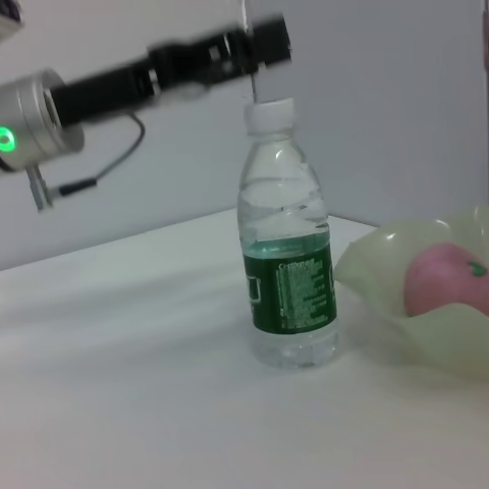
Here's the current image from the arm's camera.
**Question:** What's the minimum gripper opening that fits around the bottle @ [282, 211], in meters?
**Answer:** About 0.057 meters.

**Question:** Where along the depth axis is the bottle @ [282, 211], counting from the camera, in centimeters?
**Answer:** It's 37.9 centimeters away.

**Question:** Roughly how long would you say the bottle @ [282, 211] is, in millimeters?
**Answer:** About 176 millimeters.

